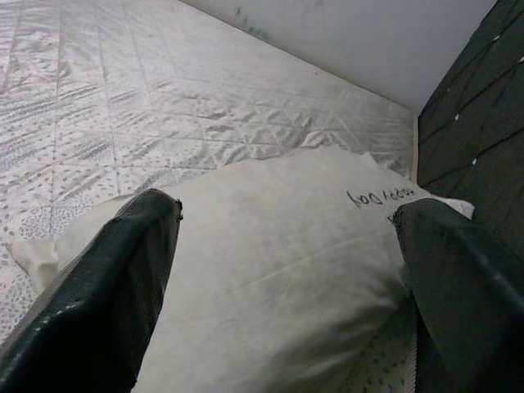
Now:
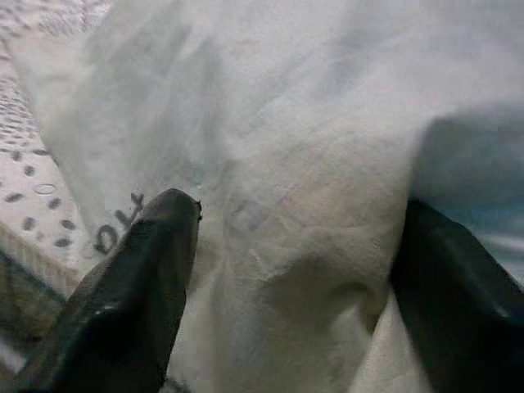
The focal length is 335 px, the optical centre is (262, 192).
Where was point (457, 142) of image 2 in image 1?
out of view
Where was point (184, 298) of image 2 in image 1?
on the gripper
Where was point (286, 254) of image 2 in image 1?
out of view
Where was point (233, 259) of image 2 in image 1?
out of view
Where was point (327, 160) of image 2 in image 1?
out of view
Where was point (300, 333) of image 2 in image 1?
out of view
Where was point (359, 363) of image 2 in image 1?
out of view
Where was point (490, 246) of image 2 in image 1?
out of view
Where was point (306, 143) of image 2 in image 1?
out of view
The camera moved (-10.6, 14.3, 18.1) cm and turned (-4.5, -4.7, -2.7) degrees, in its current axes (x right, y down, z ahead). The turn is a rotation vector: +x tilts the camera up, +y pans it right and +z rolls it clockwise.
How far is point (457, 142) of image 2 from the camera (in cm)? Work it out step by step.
Same point in image 1: out of view, so can't triangulate
Depth ≈ 7.6 cm
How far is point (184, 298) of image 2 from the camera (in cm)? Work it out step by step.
Same point in image 1: it moves with the camera, so can't triangulate
Depth ≈ 9.0 cm
